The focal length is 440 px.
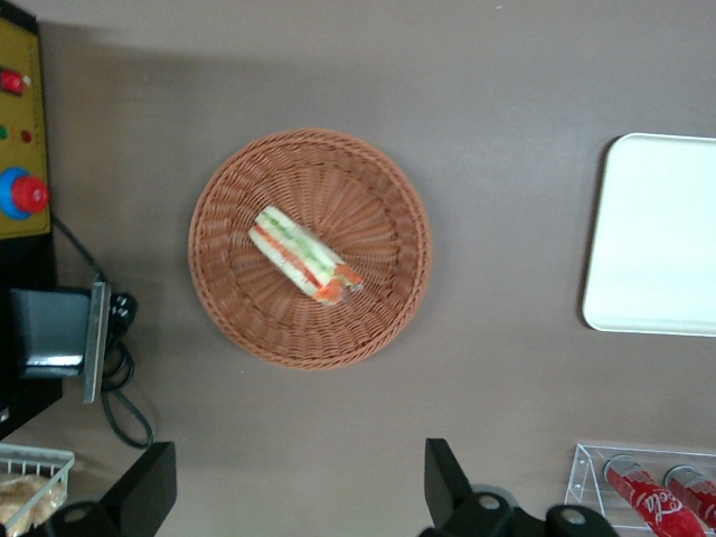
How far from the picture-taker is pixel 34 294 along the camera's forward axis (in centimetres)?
51.2

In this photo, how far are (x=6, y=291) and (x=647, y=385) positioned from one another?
2.773ft

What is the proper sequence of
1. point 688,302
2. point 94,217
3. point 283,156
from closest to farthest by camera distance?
point 283,156
point 94,217
point 688,302

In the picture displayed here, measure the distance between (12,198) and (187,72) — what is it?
24.3 centimetres

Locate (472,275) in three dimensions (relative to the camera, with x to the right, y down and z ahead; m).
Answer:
(0.152, 0.002, 0.591)

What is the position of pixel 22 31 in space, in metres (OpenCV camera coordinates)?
(-0.384, -0.275, 0.494)

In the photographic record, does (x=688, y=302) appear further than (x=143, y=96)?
Yes

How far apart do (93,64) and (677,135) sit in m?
0.746

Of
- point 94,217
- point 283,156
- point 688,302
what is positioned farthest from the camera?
point 688,302

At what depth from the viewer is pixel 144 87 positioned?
537 millimetres

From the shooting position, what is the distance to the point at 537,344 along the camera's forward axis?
0.610 m

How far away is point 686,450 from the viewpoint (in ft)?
2.117

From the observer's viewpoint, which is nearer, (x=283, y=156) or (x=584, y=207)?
(x=283, y=156)

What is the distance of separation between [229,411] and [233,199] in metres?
0.299

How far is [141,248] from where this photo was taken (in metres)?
0.572

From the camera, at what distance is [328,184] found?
21.67 inches

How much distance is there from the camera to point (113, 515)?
0.106 meters

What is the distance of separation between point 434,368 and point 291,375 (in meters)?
0.202

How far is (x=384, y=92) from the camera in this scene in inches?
21.46

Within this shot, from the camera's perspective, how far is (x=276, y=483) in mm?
639

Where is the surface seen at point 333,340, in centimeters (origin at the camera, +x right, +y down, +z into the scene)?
(-3.5, 8.7, 57.0)

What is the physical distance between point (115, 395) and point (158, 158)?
0.333 meters

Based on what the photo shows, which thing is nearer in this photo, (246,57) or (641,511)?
(246,57)
